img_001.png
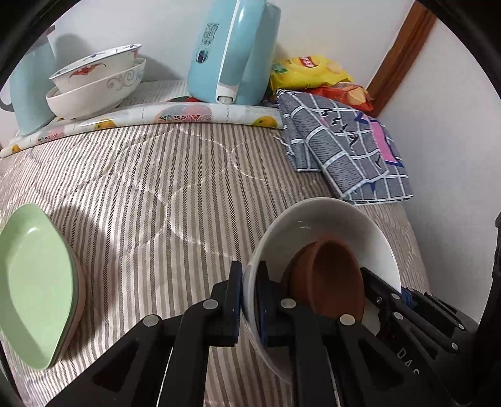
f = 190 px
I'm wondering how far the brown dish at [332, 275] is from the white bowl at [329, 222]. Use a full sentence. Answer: The brown dish at [332, 275] lies at a distance from the white bowl at [329, 222] of about 3.9 cm.
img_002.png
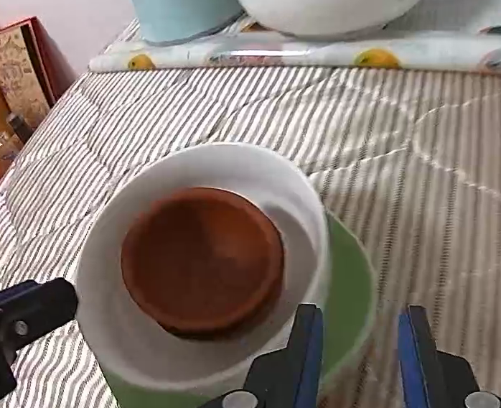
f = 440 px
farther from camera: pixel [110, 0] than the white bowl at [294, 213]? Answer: Yes
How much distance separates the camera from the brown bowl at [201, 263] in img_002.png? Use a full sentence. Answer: The brown bowl at [201, 263] in img_002.png is at a depth of 20.7 cm.
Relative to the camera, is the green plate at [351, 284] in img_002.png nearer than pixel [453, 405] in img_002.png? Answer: No
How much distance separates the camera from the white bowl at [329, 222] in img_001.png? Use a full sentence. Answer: Seen from the camera, the white bowl at [329, 222] in img_001.png lies at a depth of 12.9 cm.
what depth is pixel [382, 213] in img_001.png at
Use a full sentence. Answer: The z-distance from the camera to pixel [382, 213] in img_001.png is 26.7 cm.
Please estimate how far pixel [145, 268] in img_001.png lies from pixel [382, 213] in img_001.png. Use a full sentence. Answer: The distance separating pixel [145, 268] in img_001.png and pixel [382, 213] in img_001.png is roughly 34.2 cm.
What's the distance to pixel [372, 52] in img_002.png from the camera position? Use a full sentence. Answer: From where the picture was taken, pixel [372, 52] in img_002.png is about 33.2 cm away.
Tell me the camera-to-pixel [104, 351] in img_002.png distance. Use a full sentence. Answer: Looking through the camera, pixel [104, 351] in img_002.png is about 18.0 cm away.
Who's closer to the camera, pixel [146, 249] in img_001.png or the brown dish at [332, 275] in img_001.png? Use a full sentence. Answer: The nearer to the camera, of pixel [146, 249] in img_001.png and the brown dish at [332, 275] in img_001.png, is the brown dish at [332, 275] in img_001.png.
